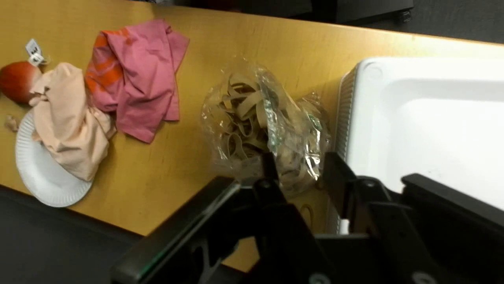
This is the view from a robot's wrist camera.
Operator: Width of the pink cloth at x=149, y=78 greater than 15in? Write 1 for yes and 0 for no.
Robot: 0
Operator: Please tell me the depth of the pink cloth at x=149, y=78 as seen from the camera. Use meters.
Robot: about 0.518m
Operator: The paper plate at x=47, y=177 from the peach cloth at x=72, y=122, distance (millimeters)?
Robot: about 206mm
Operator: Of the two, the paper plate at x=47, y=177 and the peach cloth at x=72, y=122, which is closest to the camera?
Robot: the peach cloth
